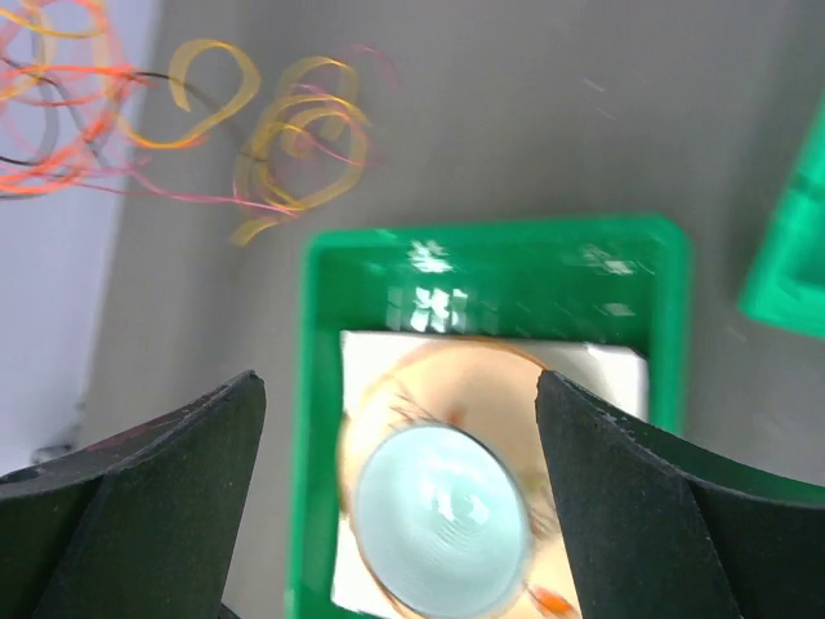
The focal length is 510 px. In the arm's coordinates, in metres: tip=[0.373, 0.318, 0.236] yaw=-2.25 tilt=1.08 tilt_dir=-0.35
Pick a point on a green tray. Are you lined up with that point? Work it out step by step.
Green tray: pixel (602, 280)
Spot straight below the gripper: (567, 377)
Error right in the picture ≈ 0.024 m
Error up in the picture ≈ 0.062 m
Picture right, in the arm's axes = (cos(yaw), sin(yaw)) = (cos(-2.25), sin(-2.25)) = (-0.628, -0.778)
Picture up, in the arm's axes = (-sin(yaw), cos(yaw)) = (0.778, -0.628)
Move = error right · picture right + error up · picture up = 0.024 · (-0.628, -0.778) + 0.062 · (0.778, -0.628) = (0.033, -0.058) m
Target = tip + move = (0.373, 0.318) + (0.033, -0.058) = (0.406, 0.260) m
Length of the move = √(0.033² + (-0.058)²) = 0.067 m
Lined up (within 0.02 m)? 0.067 ≥ 0.02, so no
